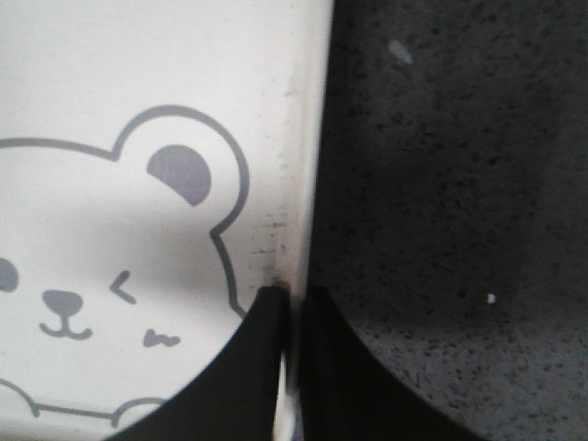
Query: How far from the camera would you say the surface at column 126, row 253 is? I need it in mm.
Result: 136
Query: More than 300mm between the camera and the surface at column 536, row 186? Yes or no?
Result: no
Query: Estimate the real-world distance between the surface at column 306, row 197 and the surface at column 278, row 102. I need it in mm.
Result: 27
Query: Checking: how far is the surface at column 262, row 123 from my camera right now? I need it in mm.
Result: 117
